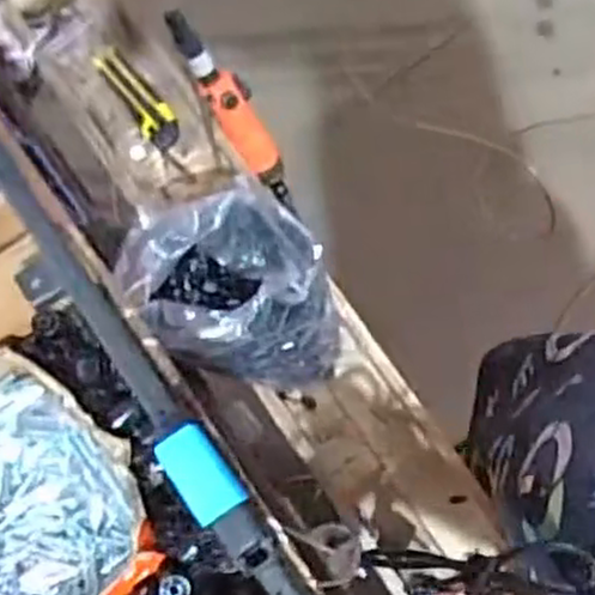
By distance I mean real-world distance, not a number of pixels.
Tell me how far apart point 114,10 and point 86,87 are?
0.10 metres

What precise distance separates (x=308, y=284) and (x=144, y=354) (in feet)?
0.84

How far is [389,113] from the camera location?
168.8cm

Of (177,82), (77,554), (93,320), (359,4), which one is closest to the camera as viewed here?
(93,320)

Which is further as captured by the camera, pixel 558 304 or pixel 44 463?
pixel 558 304

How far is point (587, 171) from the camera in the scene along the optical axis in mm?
1521

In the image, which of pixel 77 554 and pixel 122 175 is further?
pixel 122 175

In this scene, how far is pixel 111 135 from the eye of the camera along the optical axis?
1021 millimetres

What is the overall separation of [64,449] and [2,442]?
0.05 metres

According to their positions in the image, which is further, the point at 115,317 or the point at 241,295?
the point at 241,295

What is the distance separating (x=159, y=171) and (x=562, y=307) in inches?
34.32

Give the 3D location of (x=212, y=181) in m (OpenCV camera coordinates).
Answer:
(-0.091, -0.126, 0.993)

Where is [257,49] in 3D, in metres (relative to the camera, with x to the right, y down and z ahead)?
(-0.071, -0.468, 1.725)

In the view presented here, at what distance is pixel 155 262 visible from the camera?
2.672 ft

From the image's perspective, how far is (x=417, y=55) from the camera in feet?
5.48

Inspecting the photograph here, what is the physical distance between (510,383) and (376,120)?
891mm

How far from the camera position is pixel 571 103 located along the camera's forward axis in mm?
1593

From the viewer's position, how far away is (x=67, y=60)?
1.05 m

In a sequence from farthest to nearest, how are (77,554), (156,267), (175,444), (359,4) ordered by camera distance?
(359,4) → (156,267) → (77,554) → (175,444)

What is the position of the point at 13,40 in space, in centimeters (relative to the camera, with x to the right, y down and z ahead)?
(-31.7, -28.9, 105.7)

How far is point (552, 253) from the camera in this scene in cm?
153.3

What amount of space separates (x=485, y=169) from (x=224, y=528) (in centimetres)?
118.8

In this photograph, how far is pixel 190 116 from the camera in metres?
1.00
